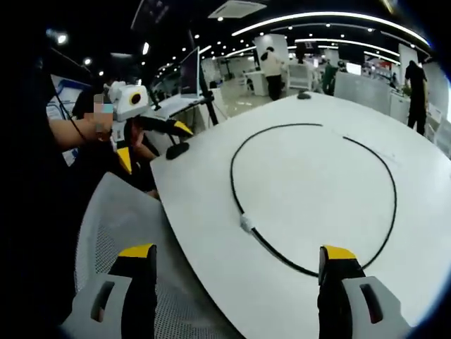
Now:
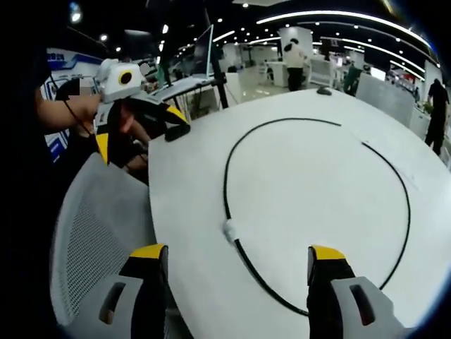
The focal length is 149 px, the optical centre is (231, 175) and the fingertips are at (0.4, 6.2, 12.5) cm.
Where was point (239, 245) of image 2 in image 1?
[257, 232]
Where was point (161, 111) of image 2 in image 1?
[169, 126]
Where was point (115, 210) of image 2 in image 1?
[134, 223]
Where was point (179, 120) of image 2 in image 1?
[186, 133]
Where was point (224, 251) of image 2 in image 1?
[242, 240]
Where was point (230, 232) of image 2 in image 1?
[247, 222]
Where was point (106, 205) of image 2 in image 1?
[126, 219]
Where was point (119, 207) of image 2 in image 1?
[138, 220]
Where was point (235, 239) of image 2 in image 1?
[251, 228]
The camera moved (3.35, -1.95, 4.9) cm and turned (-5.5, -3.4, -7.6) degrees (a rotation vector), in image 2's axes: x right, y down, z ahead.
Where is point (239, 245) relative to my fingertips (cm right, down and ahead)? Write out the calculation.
Same point in image 1: (257, 232)
Lens distortion: small
With the camera's turn undone = (257, 232) rotated by (5.5, 3.4, 7.6) degrees = (258, 220)
Parallax in y = 220 − 245 = -25 px
Pixels from centre = 220 − 175 = 45 px
Depth = (focal length × move down − pixels from centre × move ahead) ÷ parallax = (149 × (-1.95) − 45 × 4.9) ÷ (-25) = (-290.55 − 220.5) ÷ (-25) = -511.05 ÷ (-25) = 20.4 cm
Right of the camera ≈ 1.2 cm
Down from the camera ≈ 10.3 cm
Offset = (right, down, depth) − fingertips = (1.2, 10.3, 20.4) − (0.4, 6.2, 12.5) = (0.8, 4.1, 7.9) cm
Between the fingers? no
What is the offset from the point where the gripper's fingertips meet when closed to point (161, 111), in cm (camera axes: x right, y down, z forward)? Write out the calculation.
Same point in image 1: (169, 126)
Lens distortion: too large to triangulate
Estimated depth ≈ 24.9 cm
Right of the camera ≈ -13.7 cm
Down from the camera ≈ -12.5 cm
Offset = (right, down, depth) − fingertips = (-13.7, -12.5, 24.9) − (0.4, 6.2, 12.5) = (-14.1, -18.7, 12.4) cm
Between the fingers? no
